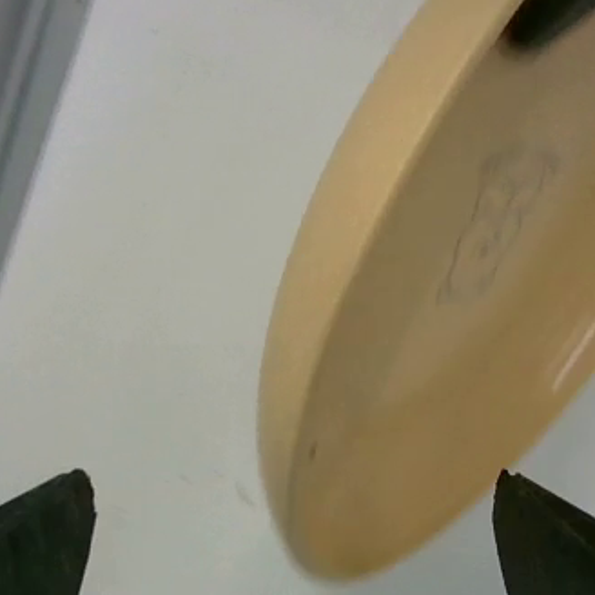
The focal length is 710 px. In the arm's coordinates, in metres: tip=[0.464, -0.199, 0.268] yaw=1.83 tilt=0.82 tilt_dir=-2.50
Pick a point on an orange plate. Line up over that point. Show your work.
Orange plate: pixel (510, 195)
Spot straight below the gripper: (290, 491)
Error right in the image: about 0.036 m
Error up in the image: about 0.068 m
Image right, in the arm's axes = (cos(yaw), sin(yaw)) = (cos(1.83), sin(1.83)) = (-0.256, 0.967)
Image up, in the arm's axes = (-sin(yaw), cos(yaw)) = (-0.967, -0.256)
Move = error right * image right + error up * image up = 0.036 * (-0.256, 0.967) + 0.068 * (-0.967, -0.256) = (-0.075, 0.017) m
Target = tip + move = (0.464, -0.199) + (-0.075, 0.017) = (0.389, -0.182) m
Length of the move = sqrt((-0.075)^2 + 0.017^2) = 0.077 m
Lined up already (within 0.02 m)? 0.077 >= 0.02, so no
